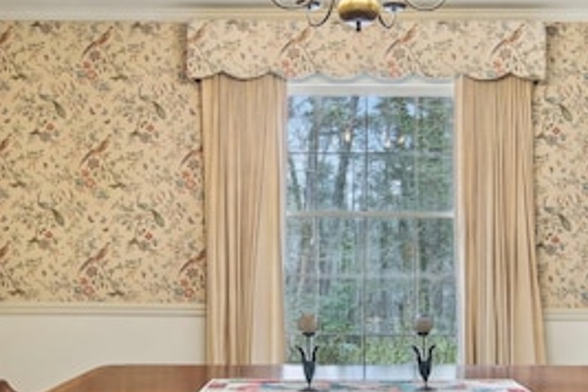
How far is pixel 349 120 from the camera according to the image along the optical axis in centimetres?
469

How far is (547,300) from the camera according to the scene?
4374 mm

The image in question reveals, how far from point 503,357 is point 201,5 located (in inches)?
98.7

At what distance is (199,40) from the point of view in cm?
455

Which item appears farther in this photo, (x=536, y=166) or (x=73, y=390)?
(x=536, y=166)

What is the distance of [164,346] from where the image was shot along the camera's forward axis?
4.52 metres

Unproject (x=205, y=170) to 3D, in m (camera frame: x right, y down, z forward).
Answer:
(-0.48, -0.13, 4.54)

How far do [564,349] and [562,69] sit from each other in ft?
5.08

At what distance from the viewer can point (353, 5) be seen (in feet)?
7.97

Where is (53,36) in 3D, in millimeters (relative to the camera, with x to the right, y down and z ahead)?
(-1332, -887, 4733)

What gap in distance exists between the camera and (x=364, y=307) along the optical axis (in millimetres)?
4580

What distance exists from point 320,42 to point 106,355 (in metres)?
2.09

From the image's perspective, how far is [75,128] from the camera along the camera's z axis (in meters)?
4.68

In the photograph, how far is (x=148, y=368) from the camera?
3157 millimetres

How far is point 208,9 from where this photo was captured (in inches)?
181

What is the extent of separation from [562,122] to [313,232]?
4.98 ft

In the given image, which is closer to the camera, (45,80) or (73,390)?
(73,390)

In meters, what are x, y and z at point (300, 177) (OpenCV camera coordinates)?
(0.04, -0.10, 4.67)

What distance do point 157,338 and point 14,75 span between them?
5.49 feet

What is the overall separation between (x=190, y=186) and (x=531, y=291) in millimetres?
1954
